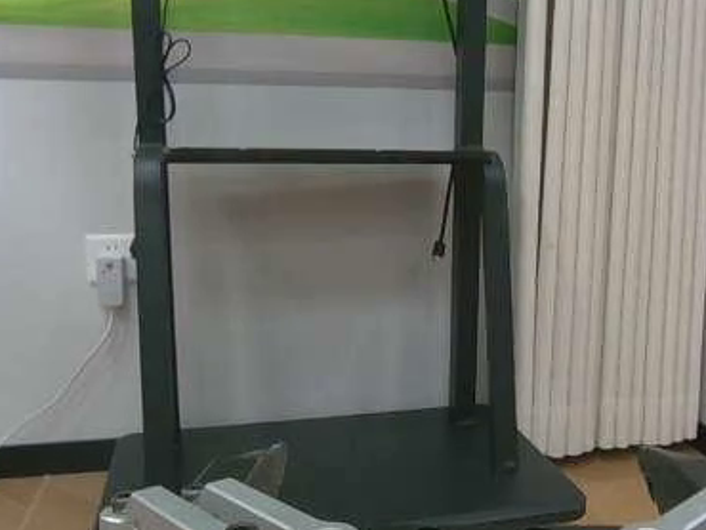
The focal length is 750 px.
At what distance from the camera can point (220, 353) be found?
139.0 cm

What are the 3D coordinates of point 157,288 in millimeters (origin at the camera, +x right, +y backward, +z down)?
(-271, -1076, 34)

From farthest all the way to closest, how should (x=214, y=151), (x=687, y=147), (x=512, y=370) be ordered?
(x=687, y=147), (x=512, y=370), (x=214, y=151)

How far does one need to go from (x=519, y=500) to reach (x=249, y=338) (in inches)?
22.90

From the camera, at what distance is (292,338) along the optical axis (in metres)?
1.408

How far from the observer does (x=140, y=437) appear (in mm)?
1324

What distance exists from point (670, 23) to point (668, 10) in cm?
2.3

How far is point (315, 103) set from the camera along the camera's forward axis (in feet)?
4.410

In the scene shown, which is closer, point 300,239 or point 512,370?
point 512,370

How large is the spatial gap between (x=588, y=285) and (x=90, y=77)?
922 millimetres

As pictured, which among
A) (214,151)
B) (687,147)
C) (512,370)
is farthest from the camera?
(687,147)

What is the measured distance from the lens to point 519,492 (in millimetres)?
1090

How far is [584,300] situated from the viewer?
51.74 inches

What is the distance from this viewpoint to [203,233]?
135.4cm

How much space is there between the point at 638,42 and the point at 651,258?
0.381 meters

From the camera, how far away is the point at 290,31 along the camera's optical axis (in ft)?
4.321

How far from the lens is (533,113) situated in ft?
4.131

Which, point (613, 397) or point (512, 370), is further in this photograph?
point (613, 397)

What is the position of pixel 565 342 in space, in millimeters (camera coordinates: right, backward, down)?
(385, -1318, 140)

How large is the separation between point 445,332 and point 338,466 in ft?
1.238

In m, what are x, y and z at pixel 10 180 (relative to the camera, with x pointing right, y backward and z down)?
(-0.562, -1.296, -0.139)

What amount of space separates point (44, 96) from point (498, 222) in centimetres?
76.9
